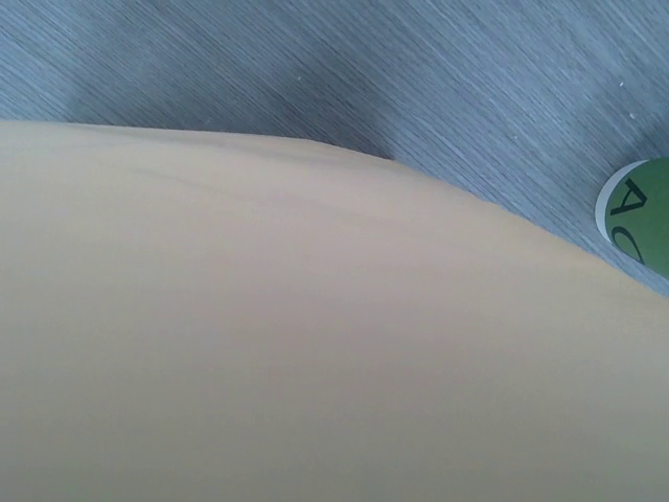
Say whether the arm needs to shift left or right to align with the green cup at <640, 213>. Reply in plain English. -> Right, judging by the image.
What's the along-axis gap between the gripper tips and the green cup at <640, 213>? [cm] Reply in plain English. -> 8.1 cm from the fingertips.
